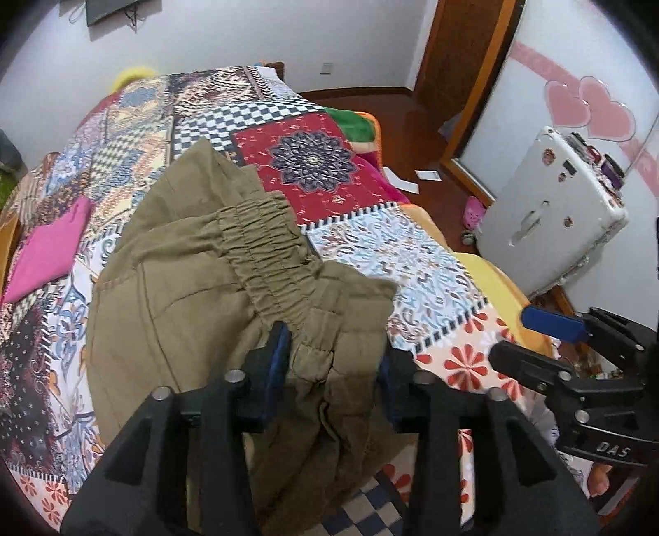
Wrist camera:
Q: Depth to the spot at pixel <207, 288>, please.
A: 130 millimeters
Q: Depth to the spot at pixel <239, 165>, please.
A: 279 millimeters
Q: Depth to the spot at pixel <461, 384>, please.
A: 164 millimeters
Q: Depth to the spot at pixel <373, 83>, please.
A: 1677 millimeters
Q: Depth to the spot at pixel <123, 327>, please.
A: 112 millimeters
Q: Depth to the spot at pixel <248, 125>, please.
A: 337 millimeters
